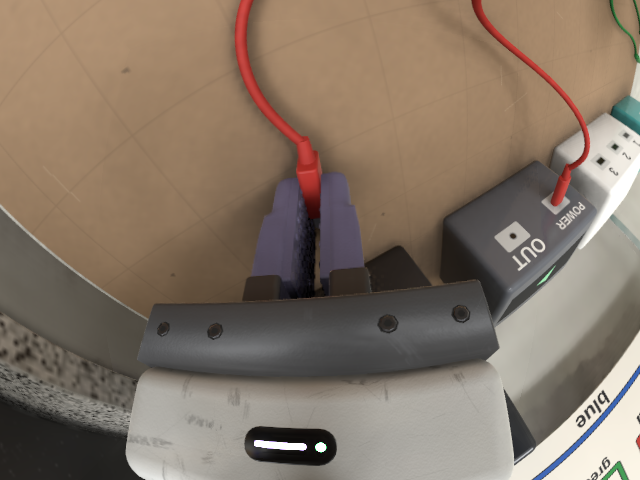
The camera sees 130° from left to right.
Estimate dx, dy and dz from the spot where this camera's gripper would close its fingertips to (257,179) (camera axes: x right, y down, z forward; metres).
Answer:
(-0.026, -0.011, -0.013)

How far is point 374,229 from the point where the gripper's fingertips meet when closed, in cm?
5.3

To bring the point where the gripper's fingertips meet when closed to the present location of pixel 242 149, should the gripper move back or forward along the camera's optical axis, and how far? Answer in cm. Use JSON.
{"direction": "back", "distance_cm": 2.5}

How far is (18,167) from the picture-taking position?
0.063 m

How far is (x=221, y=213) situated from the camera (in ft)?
0.401

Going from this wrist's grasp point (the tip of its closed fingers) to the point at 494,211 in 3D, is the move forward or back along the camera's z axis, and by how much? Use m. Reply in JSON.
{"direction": "forward", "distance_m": 0.045}

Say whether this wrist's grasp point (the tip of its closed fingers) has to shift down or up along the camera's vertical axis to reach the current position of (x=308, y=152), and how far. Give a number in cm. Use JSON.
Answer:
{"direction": "up", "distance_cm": 1.8}

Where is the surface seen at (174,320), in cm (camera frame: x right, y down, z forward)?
(-4.1, 2.3, 7.1)

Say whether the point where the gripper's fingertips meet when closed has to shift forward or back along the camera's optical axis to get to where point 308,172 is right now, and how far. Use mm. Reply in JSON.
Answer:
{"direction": "back", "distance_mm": 25}

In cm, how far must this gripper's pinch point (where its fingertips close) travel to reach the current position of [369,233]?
5.3

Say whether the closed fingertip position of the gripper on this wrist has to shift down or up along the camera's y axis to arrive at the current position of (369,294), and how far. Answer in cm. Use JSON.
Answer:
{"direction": "down", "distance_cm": 2.9}

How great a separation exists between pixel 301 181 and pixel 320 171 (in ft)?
0.038

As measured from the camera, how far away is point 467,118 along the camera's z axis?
13.6cm

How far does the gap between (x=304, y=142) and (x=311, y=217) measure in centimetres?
3.5

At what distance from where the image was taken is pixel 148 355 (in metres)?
0.064

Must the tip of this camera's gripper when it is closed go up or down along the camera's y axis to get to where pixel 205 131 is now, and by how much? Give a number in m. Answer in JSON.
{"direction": "up", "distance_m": 0.025}

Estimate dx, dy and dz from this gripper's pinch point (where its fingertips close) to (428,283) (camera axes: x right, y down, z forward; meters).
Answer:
(0.068, 0.042, 0.033)

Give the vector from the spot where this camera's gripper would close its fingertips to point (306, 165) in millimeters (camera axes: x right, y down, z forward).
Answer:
(-4, -14, -22)

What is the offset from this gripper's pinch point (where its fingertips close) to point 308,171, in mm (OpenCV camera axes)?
(-4, -11, -25)
